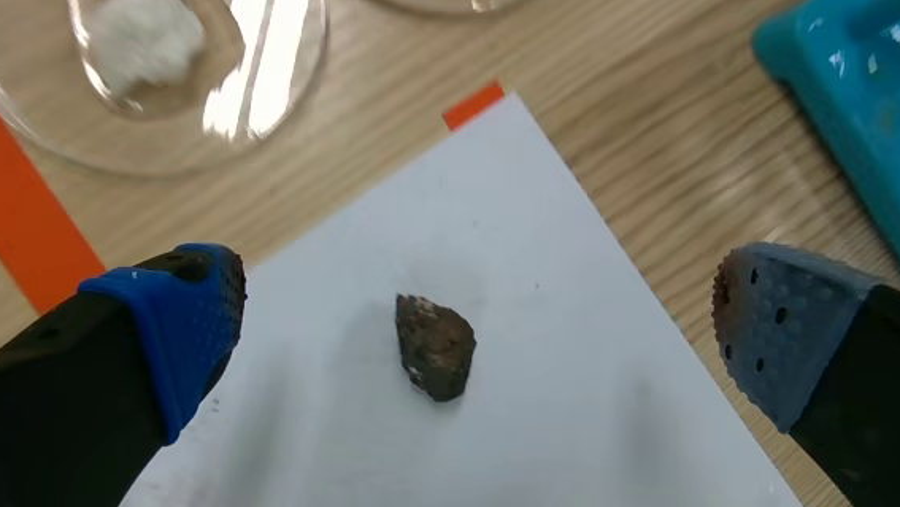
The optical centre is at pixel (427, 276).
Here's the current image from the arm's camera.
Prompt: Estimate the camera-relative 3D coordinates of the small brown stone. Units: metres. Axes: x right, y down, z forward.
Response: (0.002, 0.016, 0.149)

